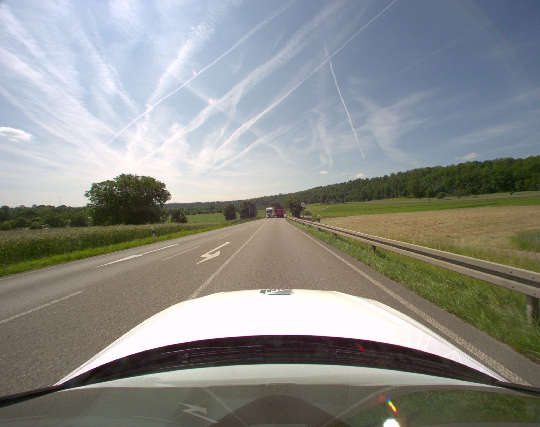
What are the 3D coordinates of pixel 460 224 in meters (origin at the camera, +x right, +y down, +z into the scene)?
(33.82, 2.12, 36.51)

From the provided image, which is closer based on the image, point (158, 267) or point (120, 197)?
point (158, 267)

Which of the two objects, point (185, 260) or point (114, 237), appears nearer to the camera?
point (185, 260)

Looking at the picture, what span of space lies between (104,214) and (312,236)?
5740 centimetres

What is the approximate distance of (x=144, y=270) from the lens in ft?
18.7

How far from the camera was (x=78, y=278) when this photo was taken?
532cm

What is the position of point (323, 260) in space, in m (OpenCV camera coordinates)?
(1.56, 1.48, 6.34)

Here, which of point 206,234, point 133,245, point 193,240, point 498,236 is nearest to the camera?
point 133,245

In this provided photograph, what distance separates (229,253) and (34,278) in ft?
17.5

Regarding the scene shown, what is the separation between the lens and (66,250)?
9.70 m

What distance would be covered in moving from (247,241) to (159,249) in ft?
14.3

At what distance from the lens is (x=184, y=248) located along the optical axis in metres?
9.55

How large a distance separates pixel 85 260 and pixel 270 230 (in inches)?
478

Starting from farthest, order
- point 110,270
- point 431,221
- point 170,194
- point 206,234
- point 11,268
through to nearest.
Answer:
point 170,194, point 431,221, point 206,234, point 11,268, point 110,270

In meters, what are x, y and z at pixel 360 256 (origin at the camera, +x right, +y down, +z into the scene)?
(2.72, 1.37, 6.31)

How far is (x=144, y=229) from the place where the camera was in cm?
1546

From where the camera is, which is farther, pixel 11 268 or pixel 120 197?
pixel 120 197

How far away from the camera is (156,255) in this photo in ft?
26.5

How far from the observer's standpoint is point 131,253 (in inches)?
346

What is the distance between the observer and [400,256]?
20.5ft

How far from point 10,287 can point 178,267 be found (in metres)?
3.59

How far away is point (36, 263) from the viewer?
715 cm

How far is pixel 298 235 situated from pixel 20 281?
1162 centimetres
